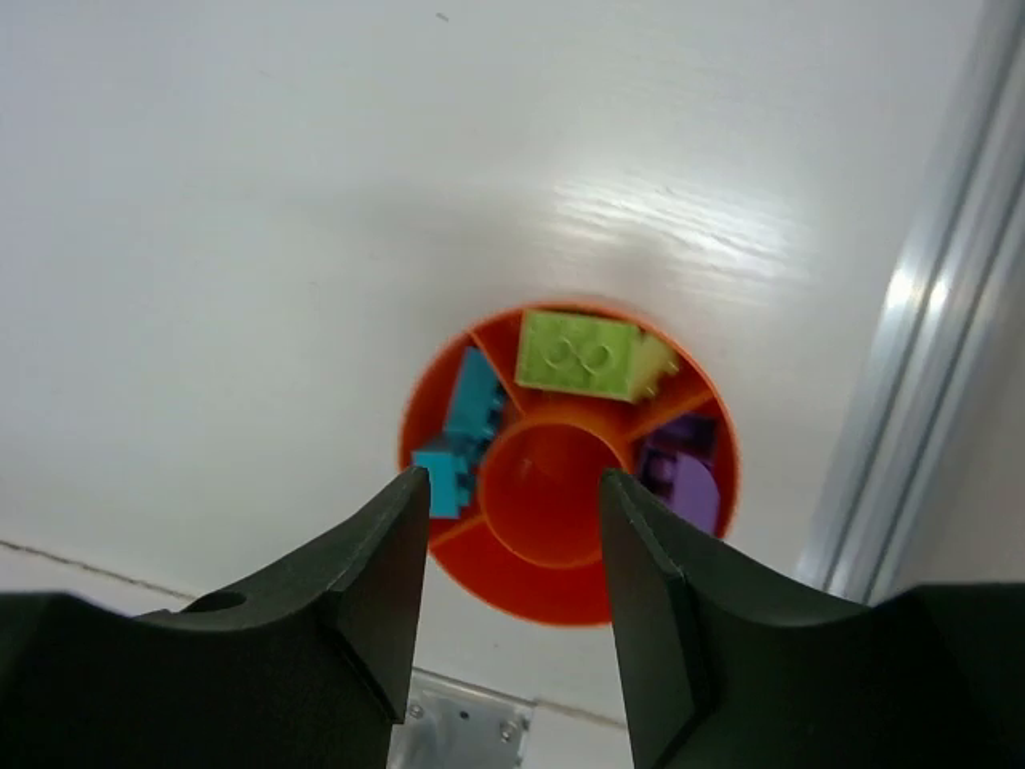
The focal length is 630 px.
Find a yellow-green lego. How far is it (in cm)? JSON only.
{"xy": [574, 353], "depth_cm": 26.2}
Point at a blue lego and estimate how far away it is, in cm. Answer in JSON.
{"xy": [450, 457], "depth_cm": 28.3}
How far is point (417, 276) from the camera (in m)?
0.36
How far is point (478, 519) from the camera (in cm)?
28.5
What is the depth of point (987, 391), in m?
0.33
